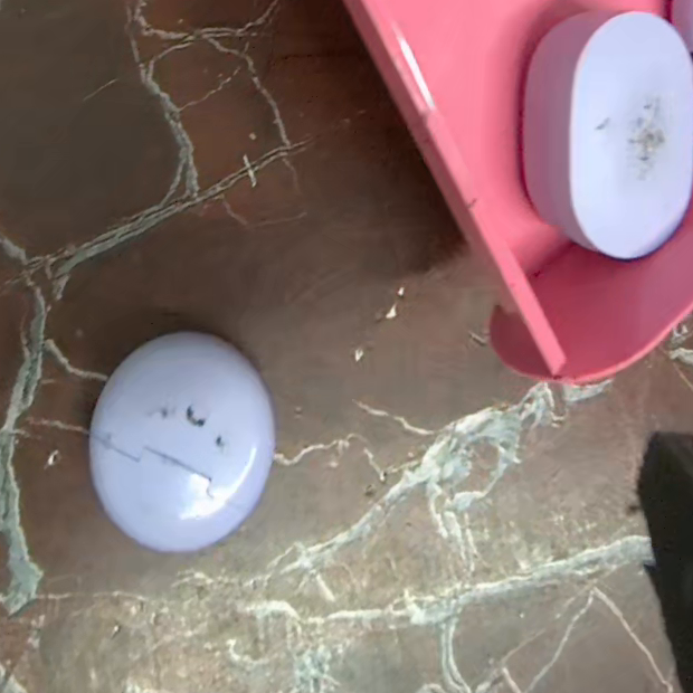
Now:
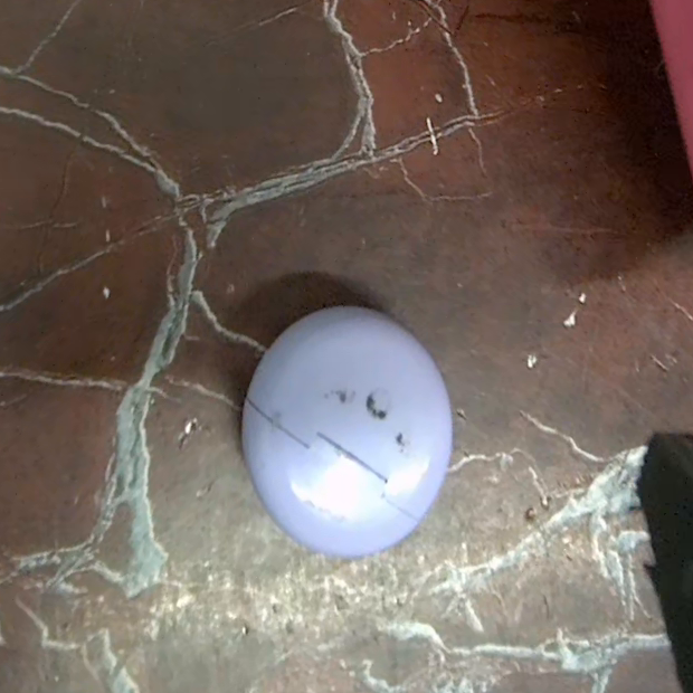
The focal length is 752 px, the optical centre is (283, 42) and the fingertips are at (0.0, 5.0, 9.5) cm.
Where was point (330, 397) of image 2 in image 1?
[153, 414]
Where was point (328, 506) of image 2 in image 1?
[161, 509]
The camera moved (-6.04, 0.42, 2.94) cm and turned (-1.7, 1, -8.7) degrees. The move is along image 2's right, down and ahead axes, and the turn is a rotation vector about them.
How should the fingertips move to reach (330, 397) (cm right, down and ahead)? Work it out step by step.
In image 1: (153, 414)
Lens distortion: small
Without the rotation = (153, 414) rotated by (1.7, -1, 8.7) degrees = (89, 364)
Disparity in x = 89 − 330 = -241 px
Pixels from centre = 89 − 283 = -194 px
Depth = (focal length × move right − pixels from centre × move ahead) ÷ disparity = (752 × (-6.04) − (-194) × 2.94) ÷ (-241) = (-4542.08 − (-570.36)) ÷ (-241) = -3971.72 ÷ (-241) = 16.5 cm
Right of the camera ≈ 1.0 cm
Down from the camera ≈ 7.3 cm
From the fingertips = (right, down, depth) − fingertips = (1.0, 7.3, 16.5) − (0.0, 5.0, 9.5) = (1.0, 2.3, 7.0) cm
Between the fingers? no
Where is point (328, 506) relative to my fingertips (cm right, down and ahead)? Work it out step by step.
In image 1: (161, 509)
Lens distortion: small
Without the rotation = (161, 509) rotated by (1.7, -1, 8.7) degrees = (83, 456)
Disparity in x = 83 − 328 = -245 px
Pixels from centre = 83 − 283 = -200 px
Depth = (focal length × move right − pixels from centre × move ahead) ÷ disparity = (752 × (-6.04) − (-200) × 2.94) ÷ (-245) = (-4542.08 − (-588)) ÷ (-245) = -3954.08 ÷ (-245) = 16.1 cm
Right of the camera ≈ 1.0 cm
Down from the camera ≈ 9.3 cm
From the fingertips = (right, down, depth) − fingertips = (1.0, 9.3, 16.1) − (0.0, 5.0, 9.5) = (1.0, 4.3, 6.6) cm
Between the fingers? no
